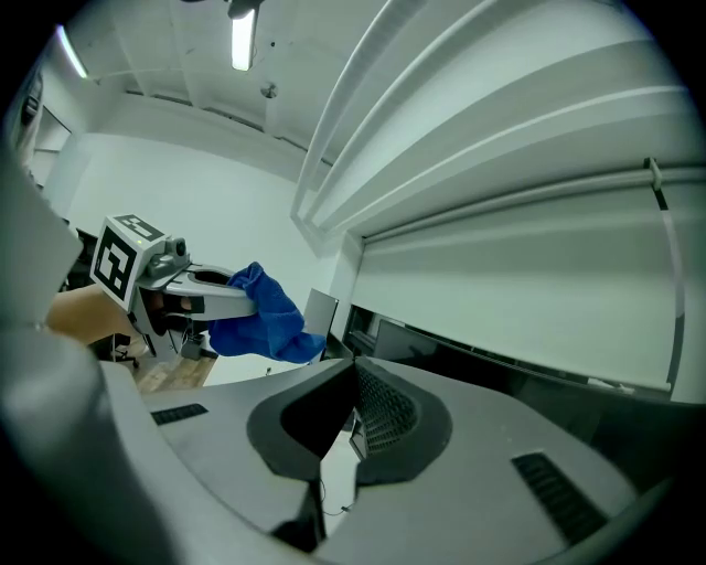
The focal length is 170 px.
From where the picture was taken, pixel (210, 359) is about 1.63 m away.
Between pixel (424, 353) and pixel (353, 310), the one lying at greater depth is pixel (353, 310).
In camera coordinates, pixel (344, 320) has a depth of 1.49 m.
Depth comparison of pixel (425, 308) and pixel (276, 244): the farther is pixel (276, 244).
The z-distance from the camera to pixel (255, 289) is 0.15 m.
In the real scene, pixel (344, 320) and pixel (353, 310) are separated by 0.12 m, point to point.
